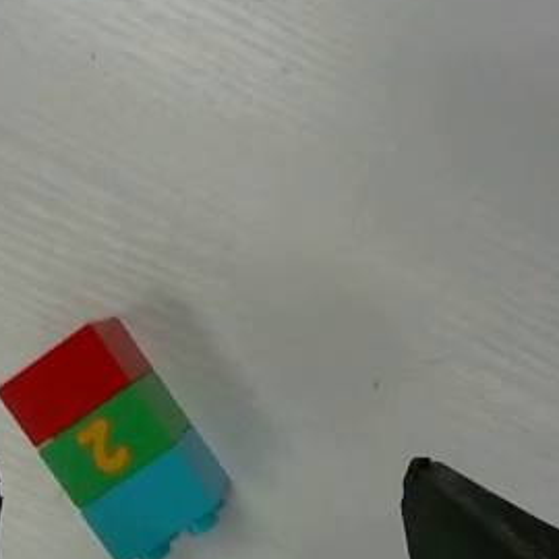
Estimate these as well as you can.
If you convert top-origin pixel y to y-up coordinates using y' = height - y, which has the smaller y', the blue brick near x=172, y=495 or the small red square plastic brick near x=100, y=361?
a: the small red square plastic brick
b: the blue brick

b

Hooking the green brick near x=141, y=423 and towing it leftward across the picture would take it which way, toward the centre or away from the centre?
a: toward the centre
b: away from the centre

b

